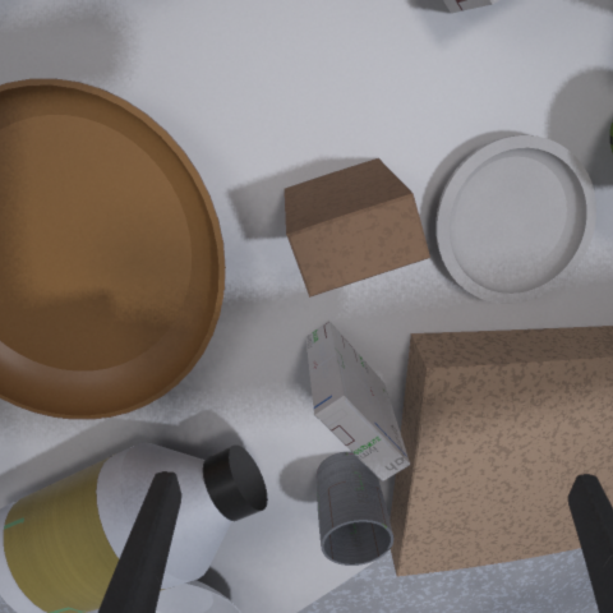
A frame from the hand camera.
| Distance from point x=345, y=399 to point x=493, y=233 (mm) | 93 |
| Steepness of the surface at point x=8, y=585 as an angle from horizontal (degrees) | 26 |
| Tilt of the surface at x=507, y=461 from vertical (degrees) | 90 |
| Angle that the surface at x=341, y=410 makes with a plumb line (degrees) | 89 |
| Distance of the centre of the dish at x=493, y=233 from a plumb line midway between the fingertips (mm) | 79 |
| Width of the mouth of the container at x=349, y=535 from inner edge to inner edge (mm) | 29 |
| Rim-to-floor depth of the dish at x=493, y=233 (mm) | 9 |
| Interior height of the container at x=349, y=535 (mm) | 39 |
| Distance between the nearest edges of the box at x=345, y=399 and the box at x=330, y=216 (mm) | 38 |
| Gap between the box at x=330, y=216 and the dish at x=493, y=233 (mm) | 15 |
